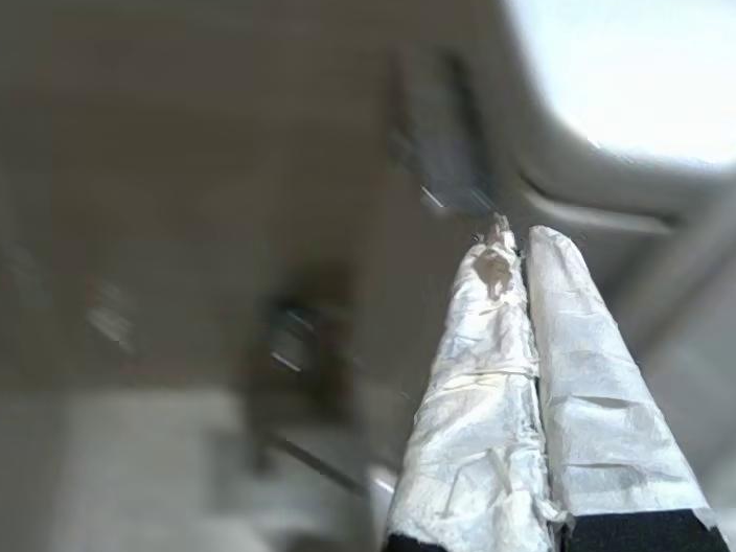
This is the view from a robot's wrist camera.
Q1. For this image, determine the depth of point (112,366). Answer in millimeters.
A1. 860 mm, roughly.

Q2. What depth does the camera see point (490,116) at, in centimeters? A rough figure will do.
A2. The camera is 26 cm from point (490,116).

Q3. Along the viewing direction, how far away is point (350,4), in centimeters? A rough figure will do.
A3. I'd estimate 46 cm.

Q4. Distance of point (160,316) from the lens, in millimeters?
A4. 772 mm or so.

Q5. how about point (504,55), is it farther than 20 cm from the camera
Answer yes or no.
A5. yes

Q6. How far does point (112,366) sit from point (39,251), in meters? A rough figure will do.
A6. Close to 0.24 m.

